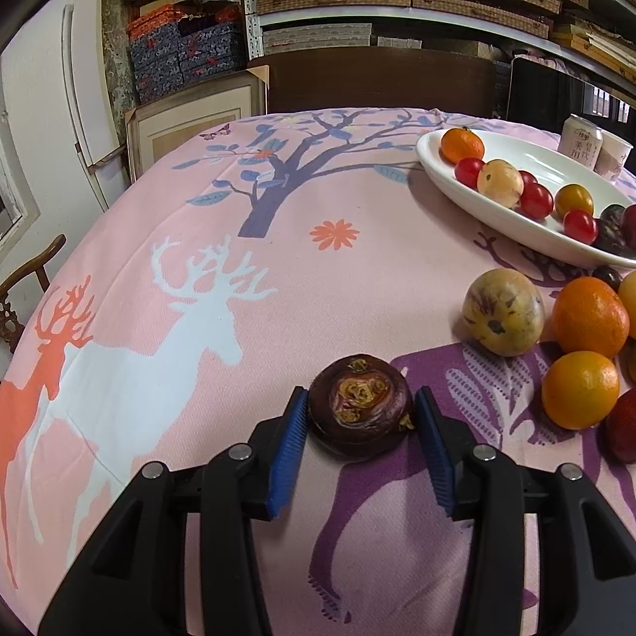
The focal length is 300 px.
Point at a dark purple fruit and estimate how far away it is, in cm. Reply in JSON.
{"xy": [359, 398], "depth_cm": 10.6}
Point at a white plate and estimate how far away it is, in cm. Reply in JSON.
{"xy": [555, 170], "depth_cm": 28.3}
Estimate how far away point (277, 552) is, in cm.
8.6
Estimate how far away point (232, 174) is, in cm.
27.7
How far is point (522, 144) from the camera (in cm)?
29.6
